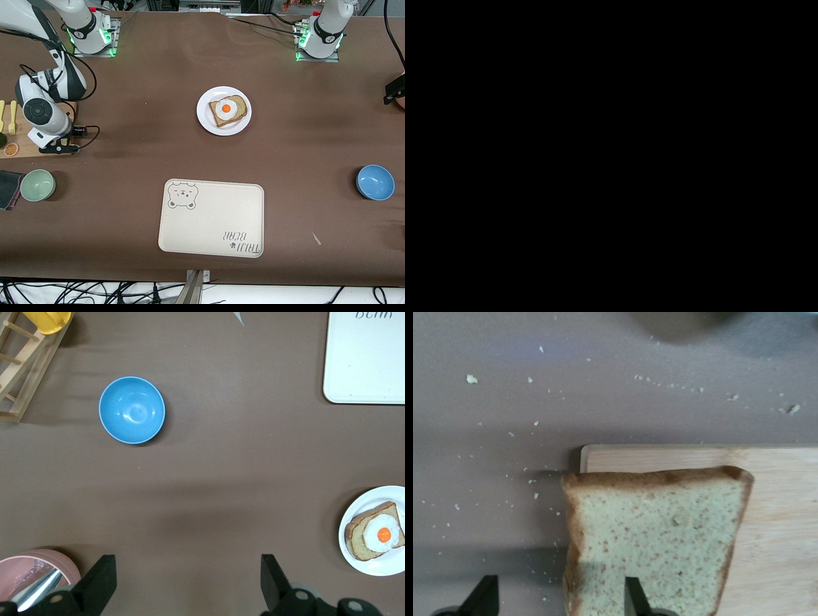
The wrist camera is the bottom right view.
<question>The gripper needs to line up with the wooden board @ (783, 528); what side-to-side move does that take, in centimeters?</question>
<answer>16.3 centimeters to the right</answer>
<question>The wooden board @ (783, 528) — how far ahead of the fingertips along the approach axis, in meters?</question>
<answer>About 0.053 meters</answer>
